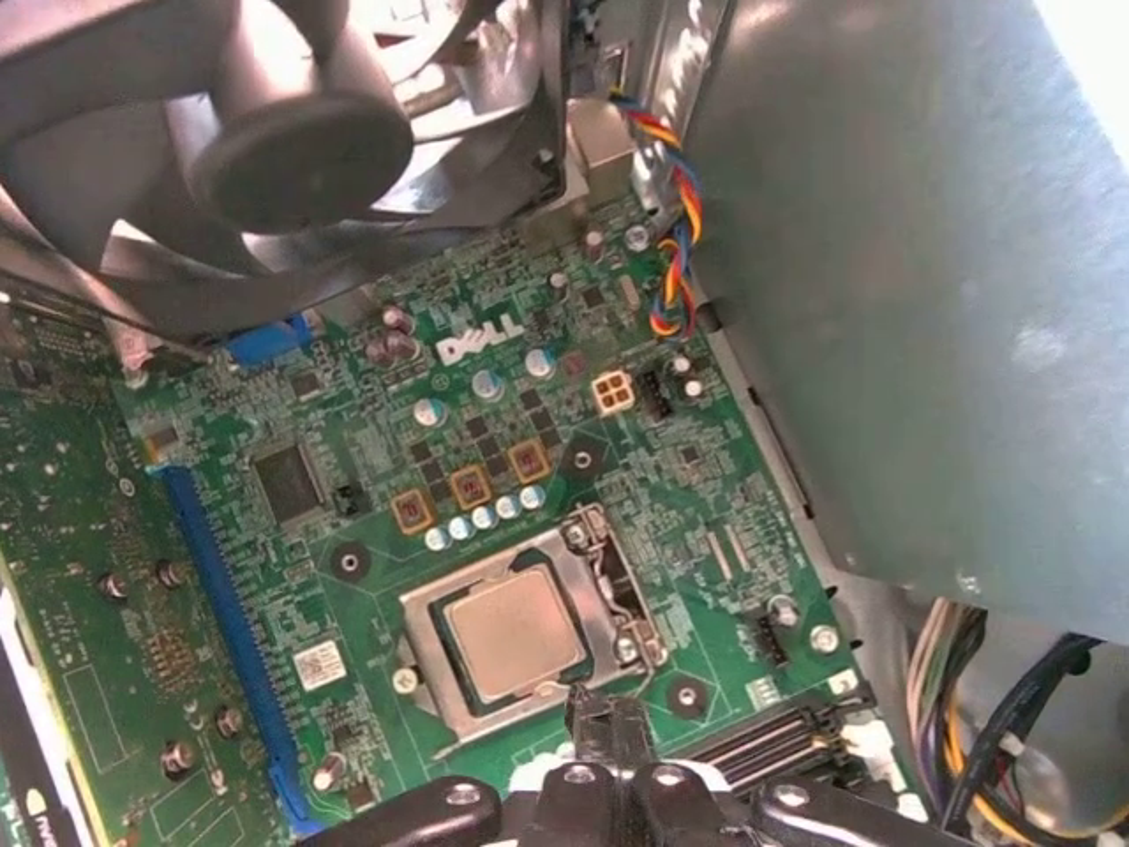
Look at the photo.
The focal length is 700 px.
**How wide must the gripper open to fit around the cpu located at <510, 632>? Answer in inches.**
About 1.3 inches, judging by the image.

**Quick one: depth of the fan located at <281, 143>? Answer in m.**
About 0.104 meters from the camera.

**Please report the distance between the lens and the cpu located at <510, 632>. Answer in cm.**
Its depth is about 19.8 centimeters.

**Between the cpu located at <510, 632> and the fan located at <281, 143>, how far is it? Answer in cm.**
I get 14.0 centimeters.

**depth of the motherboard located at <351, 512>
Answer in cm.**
It's 20.6 centimeters away.

